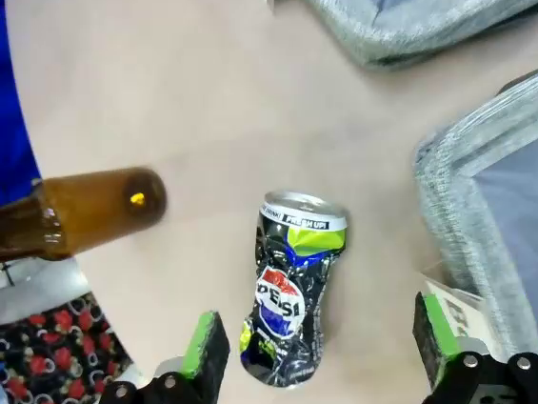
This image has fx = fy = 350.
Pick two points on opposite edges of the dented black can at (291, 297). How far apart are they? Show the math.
Real size ≈ 13.8 cm
Endpoints: (278, 387), (307, 195)
Size in pixels = √((307 - 278)² + (387 - 195)²) = 194 px
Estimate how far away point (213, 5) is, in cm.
23.6
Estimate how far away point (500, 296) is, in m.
0.220
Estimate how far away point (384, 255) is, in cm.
24.3
